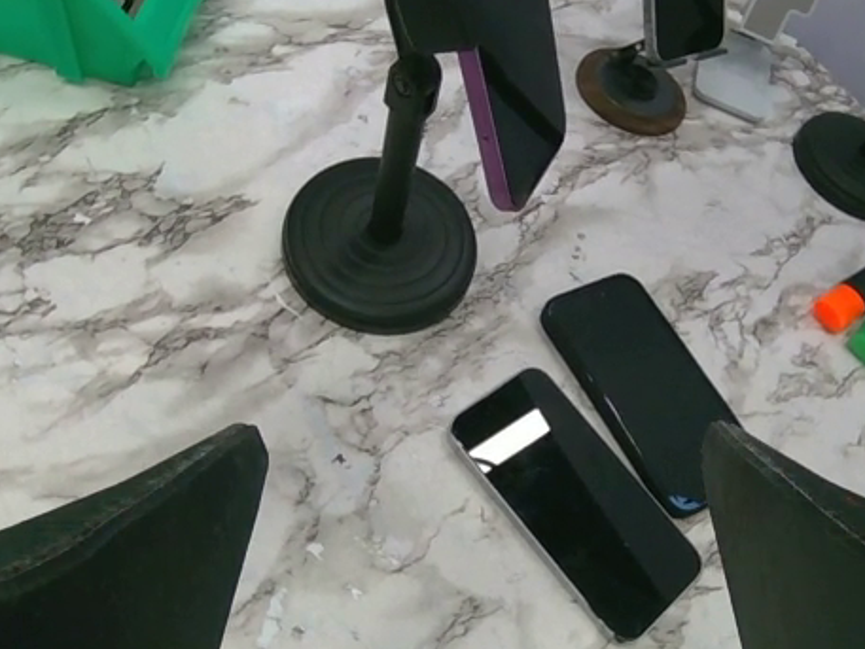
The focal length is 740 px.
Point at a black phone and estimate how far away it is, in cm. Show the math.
Pixel: (542, 460)
Edges: (487, 397), (666, 608)
Span in pixels = √((666 - 487)² + (608 - 397)²) = 277 px
Real span ≈ 14.3 cm
Depth = focal length × real span / span in pixels = 740 × 14.3 / 277 = 38.2 cm
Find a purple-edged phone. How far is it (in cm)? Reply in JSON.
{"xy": [513, 78], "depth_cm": 27.4}
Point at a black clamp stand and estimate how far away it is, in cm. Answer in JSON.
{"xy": [848, 159], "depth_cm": 61.1}
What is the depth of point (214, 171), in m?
0.440
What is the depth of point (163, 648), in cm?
10.6
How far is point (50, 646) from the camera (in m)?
0.081
